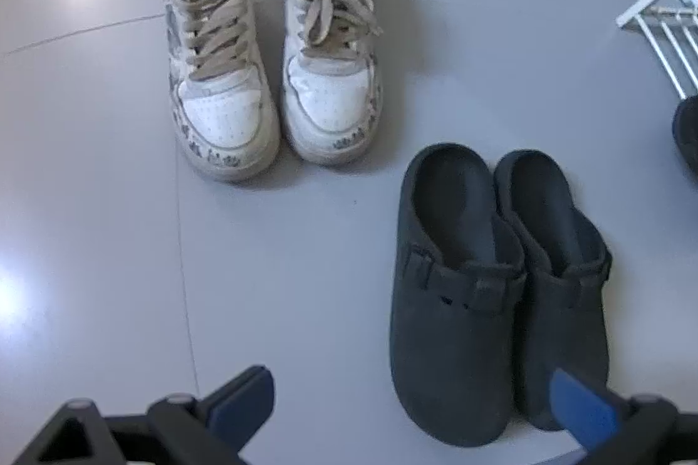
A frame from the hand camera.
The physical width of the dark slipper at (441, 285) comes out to 113 mm.
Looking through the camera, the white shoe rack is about 672 mm away.
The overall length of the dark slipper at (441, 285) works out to 291 mm.
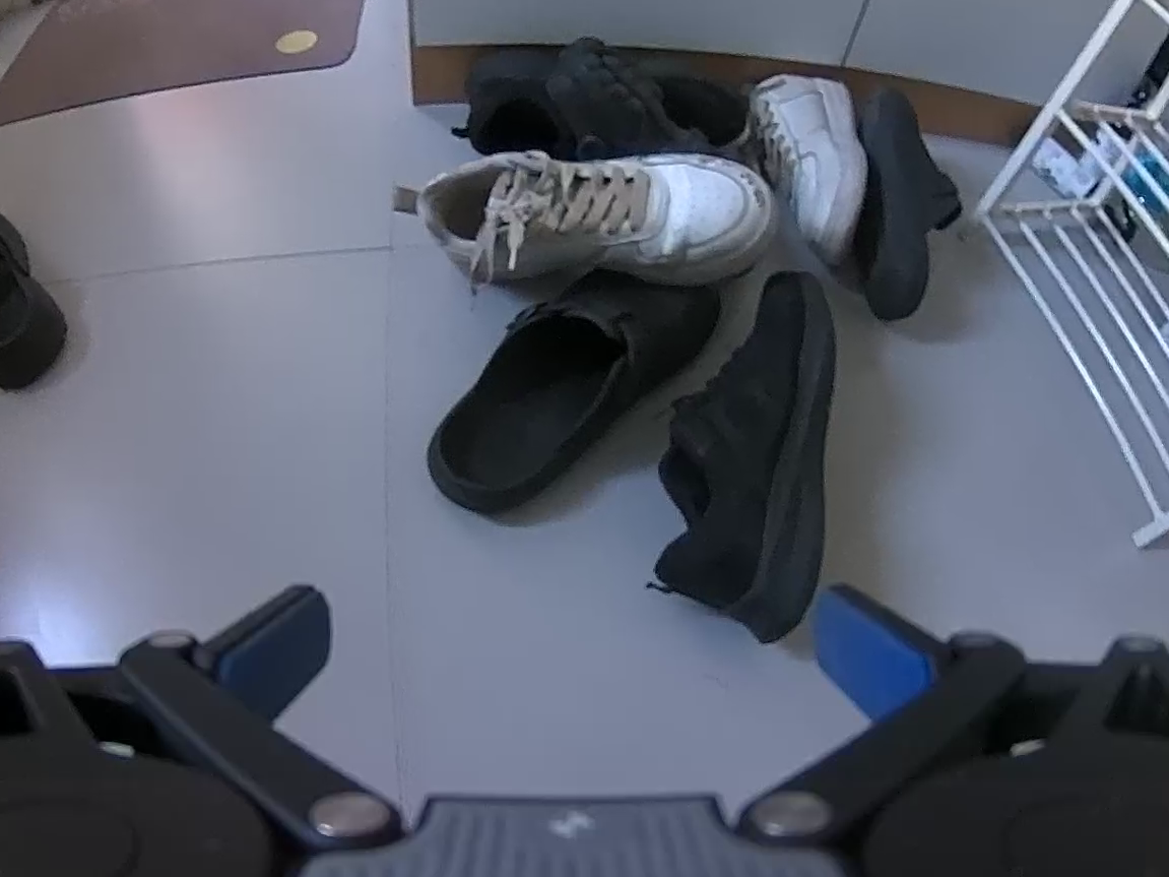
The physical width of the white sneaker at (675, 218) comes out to 81 mm.
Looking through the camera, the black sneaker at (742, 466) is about 493 mm away.
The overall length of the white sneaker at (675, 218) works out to 274 mm.
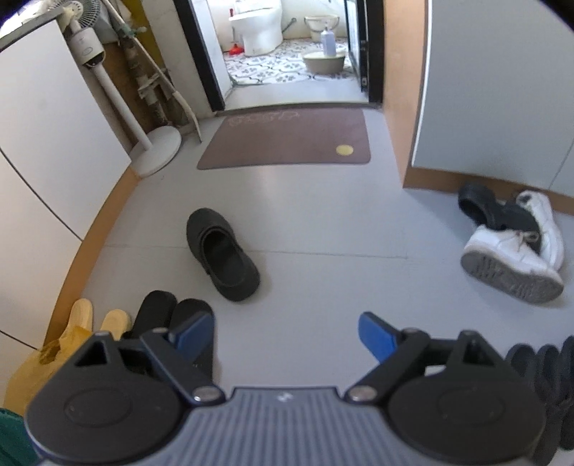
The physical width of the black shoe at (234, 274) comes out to 89 mm.
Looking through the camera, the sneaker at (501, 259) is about 417 mm away.
